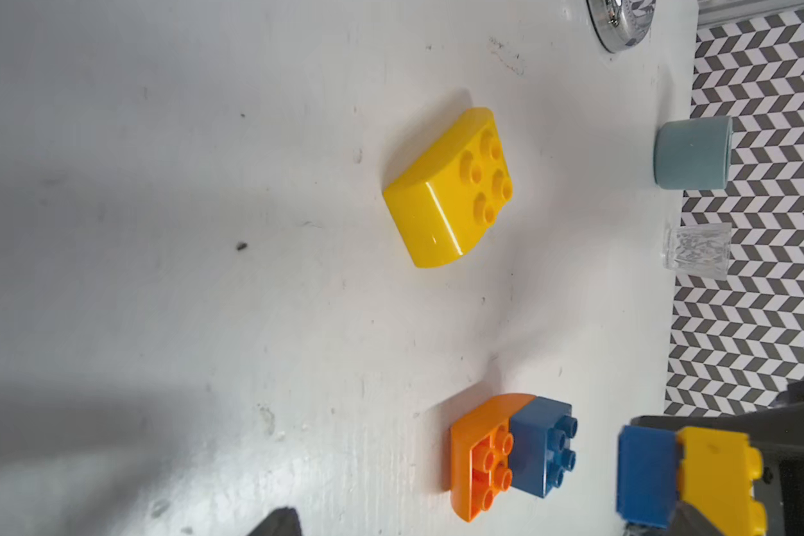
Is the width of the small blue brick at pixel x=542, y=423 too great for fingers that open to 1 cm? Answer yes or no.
yes

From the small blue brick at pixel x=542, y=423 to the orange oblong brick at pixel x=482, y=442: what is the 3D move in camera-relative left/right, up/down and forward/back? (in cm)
left 2.9 cm, down 0.3 cm and back 1.3 cm

